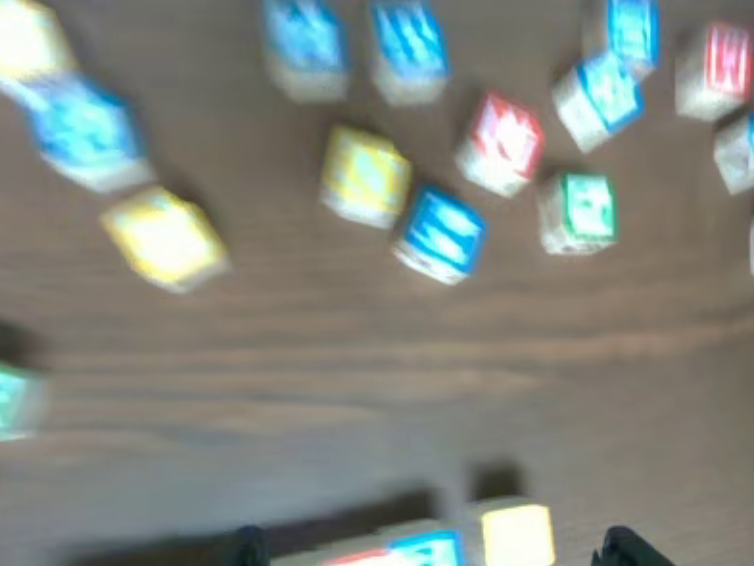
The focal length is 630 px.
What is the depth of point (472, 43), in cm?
35.4
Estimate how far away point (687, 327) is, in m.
0.372
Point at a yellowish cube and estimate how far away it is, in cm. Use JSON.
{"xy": [158, 225], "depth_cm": 27.6}
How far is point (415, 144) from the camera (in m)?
0.340
